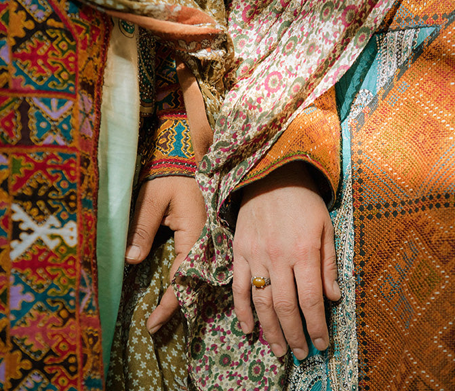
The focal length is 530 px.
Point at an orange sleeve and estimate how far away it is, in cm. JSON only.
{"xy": [308, 147], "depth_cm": 47.0}
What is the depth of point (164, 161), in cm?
56.2
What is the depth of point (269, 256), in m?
0.475
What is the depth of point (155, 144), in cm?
57.4
